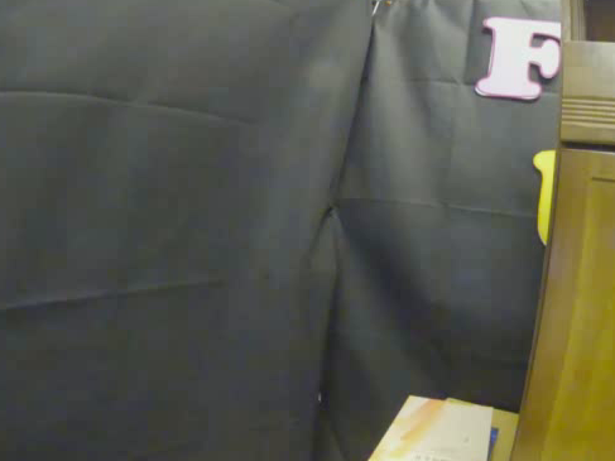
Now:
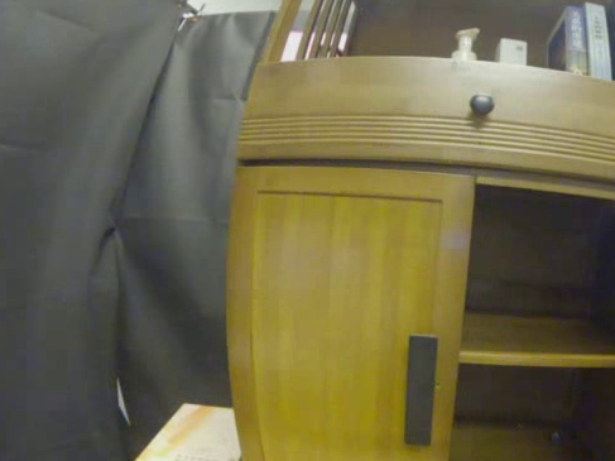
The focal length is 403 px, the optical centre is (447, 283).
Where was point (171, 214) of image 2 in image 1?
[396, 190]
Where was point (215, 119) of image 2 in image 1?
[438, 102]
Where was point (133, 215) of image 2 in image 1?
[353, 195]
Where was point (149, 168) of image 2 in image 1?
[370, 145]
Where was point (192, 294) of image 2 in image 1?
[417, 270]
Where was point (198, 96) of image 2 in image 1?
[415, 78]
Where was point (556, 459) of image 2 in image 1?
out of view
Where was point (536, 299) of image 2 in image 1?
out of view
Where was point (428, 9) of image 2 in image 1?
out of view
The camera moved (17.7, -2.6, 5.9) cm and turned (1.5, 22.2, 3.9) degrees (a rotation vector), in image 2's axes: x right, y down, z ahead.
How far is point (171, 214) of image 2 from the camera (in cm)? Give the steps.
Same point in image 1: (396, 190)
Lens distortion: too large to triangulate
Depth by eye ≈ 84.3 cm
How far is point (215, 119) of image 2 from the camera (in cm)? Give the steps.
Same point in image 1: (438, 102)
Lens distortion: too large to triangulate
Depth by eye ≈ 87.6 cm
